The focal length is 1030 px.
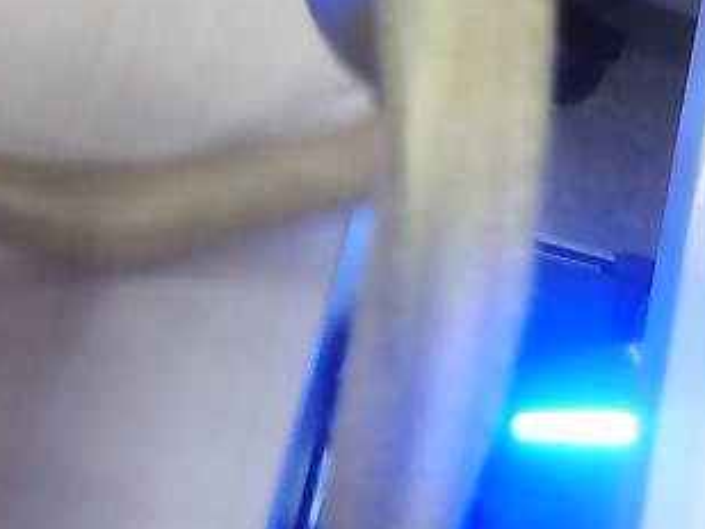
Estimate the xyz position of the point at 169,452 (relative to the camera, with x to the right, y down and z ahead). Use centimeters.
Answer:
(-5.0, 5.2, 30.5)

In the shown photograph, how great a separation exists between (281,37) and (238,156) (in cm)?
3.9

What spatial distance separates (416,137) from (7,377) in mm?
226

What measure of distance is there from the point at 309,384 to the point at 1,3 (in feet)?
0.454

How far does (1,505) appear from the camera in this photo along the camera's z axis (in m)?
0.297

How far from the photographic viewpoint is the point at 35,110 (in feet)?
0.998

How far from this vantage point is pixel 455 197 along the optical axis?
97 millimetres

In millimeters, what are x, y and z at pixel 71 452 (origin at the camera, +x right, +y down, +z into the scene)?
(-74, 50, 300)

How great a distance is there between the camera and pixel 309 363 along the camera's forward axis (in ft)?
1.027

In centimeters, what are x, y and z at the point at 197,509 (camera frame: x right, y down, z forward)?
(-4.2, 6.8, 30.5)

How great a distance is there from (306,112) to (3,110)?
8.3 cm

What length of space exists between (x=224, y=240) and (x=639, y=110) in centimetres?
85.9

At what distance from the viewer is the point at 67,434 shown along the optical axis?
0.301 m

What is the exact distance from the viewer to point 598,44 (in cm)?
107.0

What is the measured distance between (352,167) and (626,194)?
0.818m

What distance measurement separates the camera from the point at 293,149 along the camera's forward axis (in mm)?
312

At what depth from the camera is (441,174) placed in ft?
0.321

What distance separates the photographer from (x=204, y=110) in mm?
312

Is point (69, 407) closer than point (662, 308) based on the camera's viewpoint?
Yes
